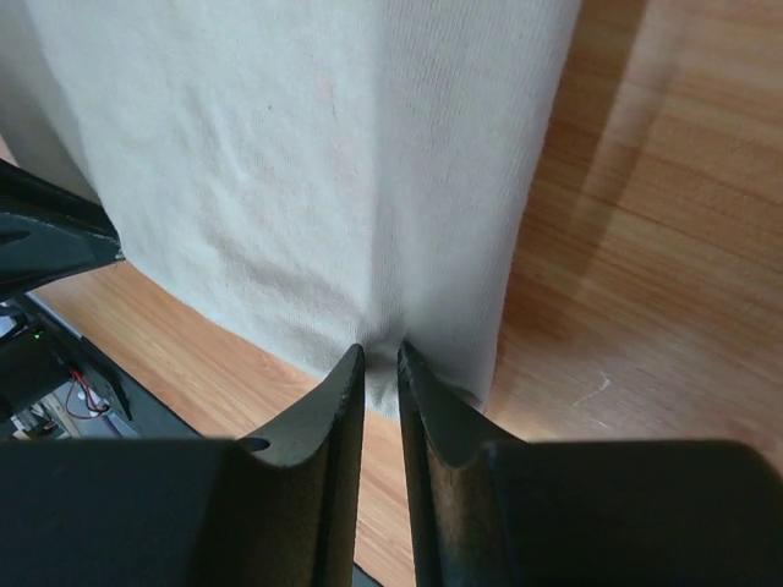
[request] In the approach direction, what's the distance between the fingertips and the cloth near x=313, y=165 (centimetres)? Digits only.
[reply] 2.3
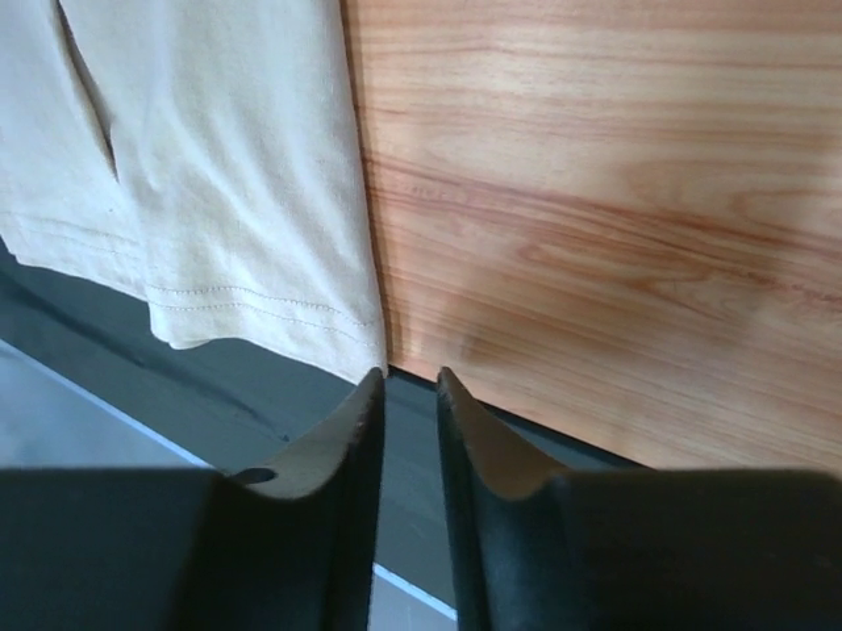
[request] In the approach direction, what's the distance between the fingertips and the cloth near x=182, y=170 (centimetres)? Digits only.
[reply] 6.9
